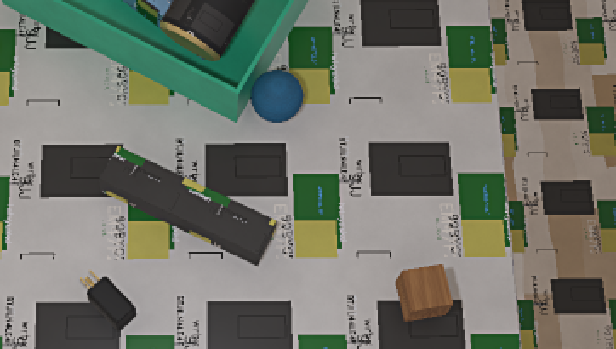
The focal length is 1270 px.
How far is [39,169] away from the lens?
4.439ft

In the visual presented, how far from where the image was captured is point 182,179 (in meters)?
1.322

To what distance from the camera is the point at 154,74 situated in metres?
1.384

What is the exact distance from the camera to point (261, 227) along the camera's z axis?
4.299 ft

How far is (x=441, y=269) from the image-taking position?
1305 mm

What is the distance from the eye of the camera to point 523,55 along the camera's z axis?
247.0 cm
